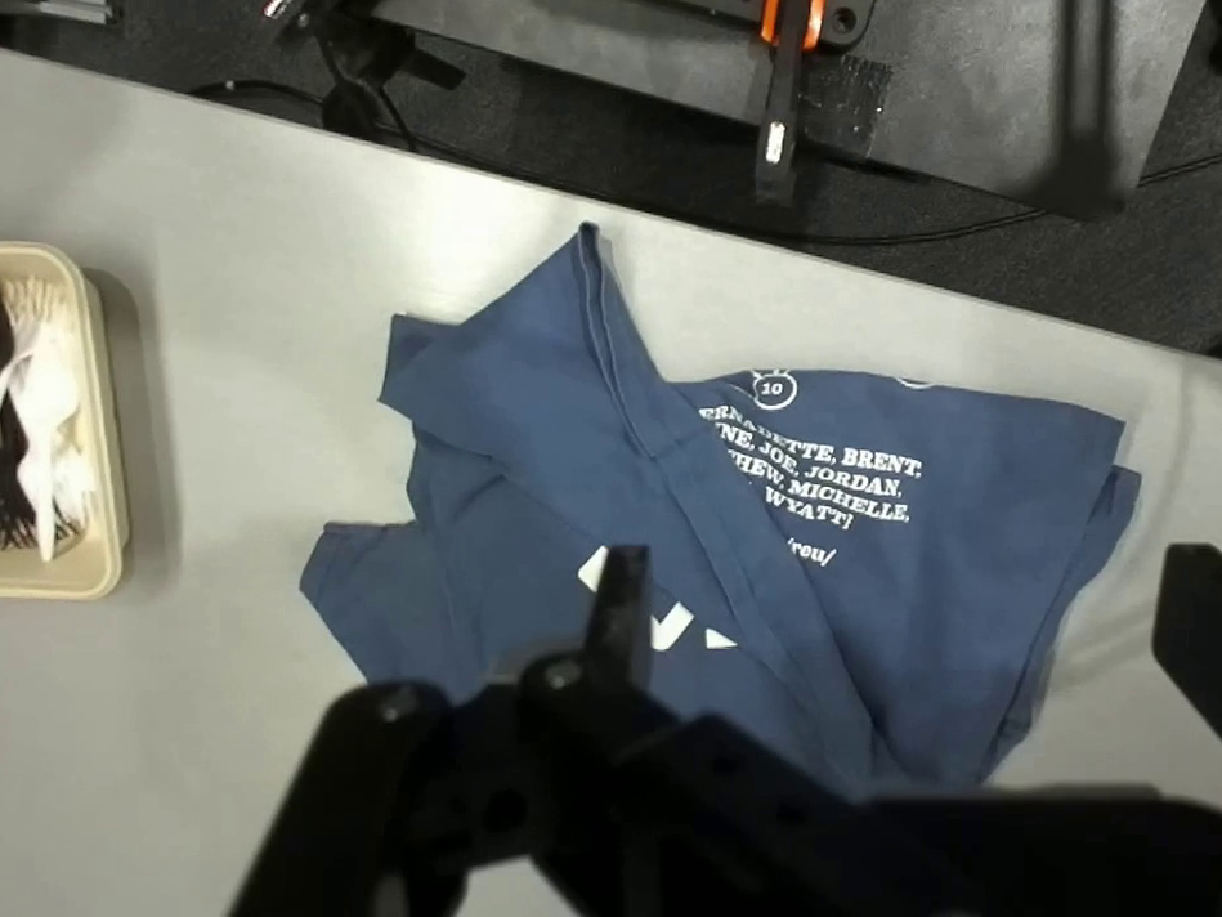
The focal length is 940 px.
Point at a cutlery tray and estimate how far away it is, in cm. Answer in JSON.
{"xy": [8, 572], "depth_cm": 62.5}
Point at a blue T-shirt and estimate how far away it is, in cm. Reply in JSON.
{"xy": [663, 505], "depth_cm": 58.0}
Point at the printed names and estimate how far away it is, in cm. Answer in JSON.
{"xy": [824, 477], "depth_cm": 57.3}
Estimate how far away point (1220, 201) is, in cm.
122.0
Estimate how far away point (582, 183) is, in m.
1.281
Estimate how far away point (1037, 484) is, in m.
0.558
